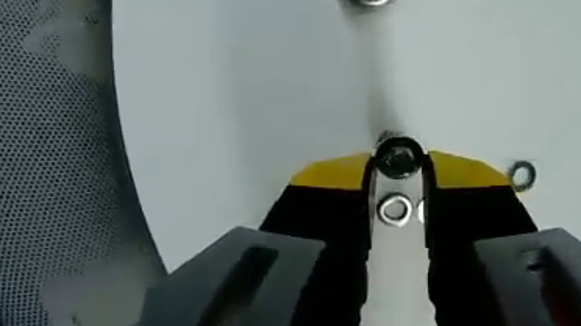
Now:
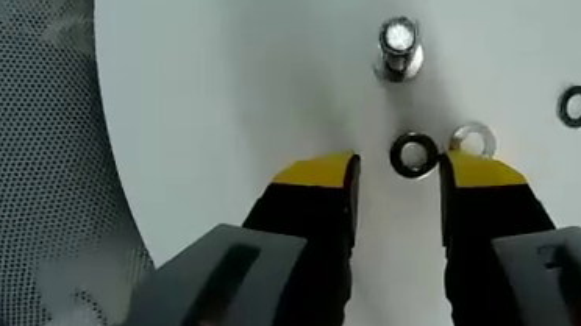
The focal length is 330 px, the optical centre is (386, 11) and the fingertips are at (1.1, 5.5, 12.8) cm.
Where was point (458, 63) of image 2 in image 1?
[431, 138]
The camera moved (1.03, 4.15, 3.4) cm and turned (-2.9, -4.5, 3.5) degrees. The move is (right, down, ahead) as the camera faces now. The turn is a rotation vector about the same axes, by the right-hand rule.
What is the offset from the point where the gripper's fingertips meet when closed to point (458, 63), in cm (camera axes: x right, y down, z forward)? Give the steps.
Same point in image 1: (431, 138)
Lens distortion: too large to triangulate
Depth ≈ 14.0 cm
Right of the camera = (x − centre x) × depth / focal length = (458 − 386) × 14.0 / 330 = 3.1 cm
Down from the camera = (y − centre y) × depth / focal length = (63 − 11) × 14.0 / 330 = 2.2 cm
Offset = (right, down, depth) − fingertips = (3.1, 2.2, 14.0) − (1.1, 5.5, 12.8) = (2.0, -3.3, 1.2) cm
Would the fingertips close on that exact spot? no
